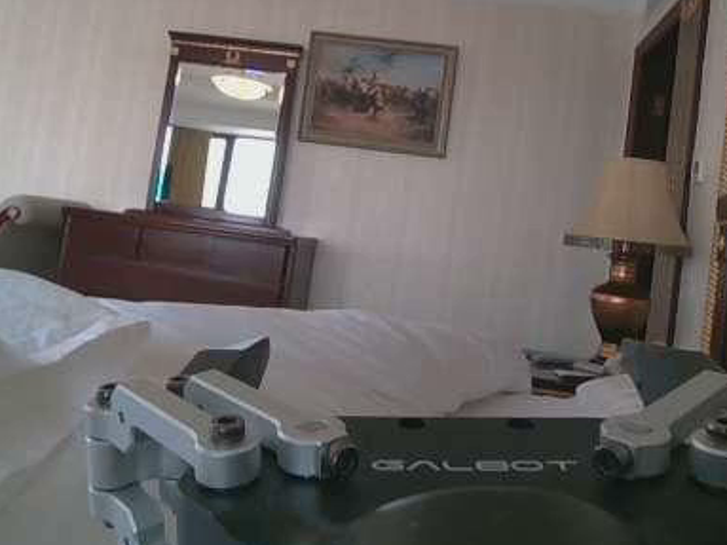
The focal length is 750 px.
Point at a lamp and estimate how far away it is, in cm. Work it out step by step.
Location: (631, 215)
Opposite edges: (605, 170), (649, 314)
Apparent size = √((649 − 605)² + (314 − 170)²) = 151 px
Real size ≈ 50.6 cm
Depth = focal length × real size / apparent size = 750 × 50.6 / 151 = 251.3 cm
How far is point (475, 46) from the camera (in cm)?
394.3
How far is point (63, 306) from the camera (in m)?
0.703
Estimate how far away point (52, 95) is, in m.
4.042
